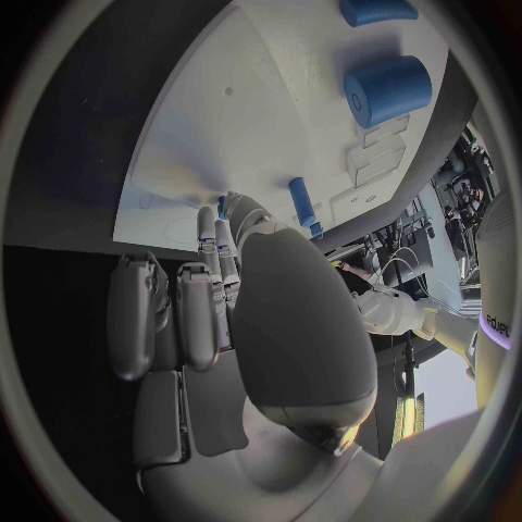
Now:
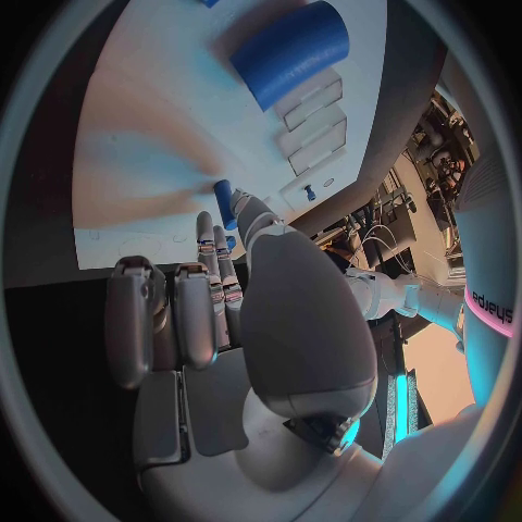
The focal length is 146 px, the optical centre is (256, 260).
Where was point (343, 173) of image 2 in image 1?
[383, 192]
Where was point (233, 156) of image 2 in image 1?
[311, 157]
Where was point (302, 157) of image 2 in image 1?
[365, 172]
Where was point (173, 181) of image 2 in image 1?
[252, 165]
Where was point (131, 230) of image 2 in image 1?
[186, 207]
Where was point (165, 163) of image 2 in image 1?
[254, 144]
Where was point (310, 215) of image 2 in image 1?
[343, 227]
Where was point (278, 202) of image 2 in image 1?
[325, 210]
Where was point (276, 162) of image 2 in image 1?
[339, 172]
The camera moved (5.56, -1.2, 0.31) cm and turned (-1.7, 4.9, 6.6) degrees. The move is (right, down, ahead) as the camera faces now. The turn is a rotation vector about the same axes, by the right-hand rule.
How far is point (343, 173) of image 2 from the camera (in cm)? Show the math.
In image 1: (383, 192)
Lens distortion: too large to triangulate
Depth ~ 22.8 cm
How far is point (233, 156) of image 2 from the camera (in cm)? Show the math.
In image 1: (311, 157)
Lens distortion: too large to triangulate
Depth ~ 12.4 cm
